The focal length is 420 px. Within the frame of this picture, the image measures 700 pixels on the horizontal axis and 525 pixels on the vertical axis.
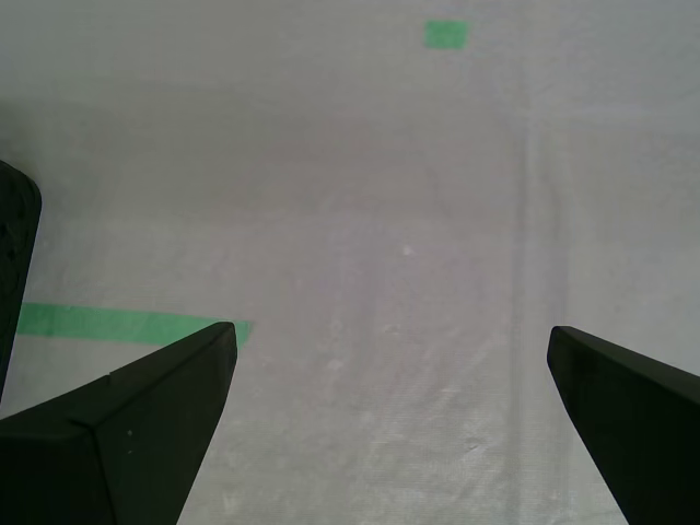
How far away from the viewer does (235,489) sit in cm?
24.3

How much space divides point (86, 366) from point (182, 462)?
0.700 ft

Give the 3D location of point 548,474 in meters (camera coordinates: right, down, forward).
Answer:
(0.117, 0.128, 0.255)

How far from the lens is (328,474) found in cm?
24.8

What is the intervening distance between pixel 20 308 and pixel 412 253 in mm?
241

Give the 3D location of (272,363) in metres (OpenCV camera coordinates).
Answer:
(-0.051, 0.060, 0.256)

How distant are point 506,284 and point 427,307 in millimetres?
54

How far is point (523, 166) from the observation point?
28.1 cm

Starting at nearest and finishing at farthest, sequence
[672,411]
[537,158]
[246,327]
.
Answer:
[672,411]
[246,327]
[537,158]

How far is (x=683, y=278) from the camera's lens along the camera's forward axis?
27.8 cm

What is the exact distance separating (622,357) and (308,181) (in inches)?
8.59

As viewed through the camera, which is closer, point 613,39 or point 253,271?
point 253,271

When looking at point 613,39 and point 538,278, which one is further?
point 613,39

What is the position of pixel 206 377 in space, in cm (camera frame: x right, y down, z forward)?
(-3.1, 2.4, 8.8)

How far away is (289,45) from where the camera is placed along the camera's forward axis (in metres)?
0.283

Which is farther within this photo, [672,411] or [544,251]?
[544,251]

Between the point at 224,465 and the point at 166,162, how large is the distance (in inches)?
7.45

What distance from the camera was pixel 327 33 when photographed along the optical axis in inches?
11.24

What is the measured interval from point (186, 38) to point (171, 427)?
0.932ft

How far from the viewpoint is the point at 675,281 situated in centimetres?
27.7

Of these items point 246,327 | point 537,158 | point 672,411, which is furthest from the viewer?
point 537,158

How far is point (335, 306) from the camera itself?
26.3cm

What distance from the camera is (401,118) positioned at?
28.1 centimetres
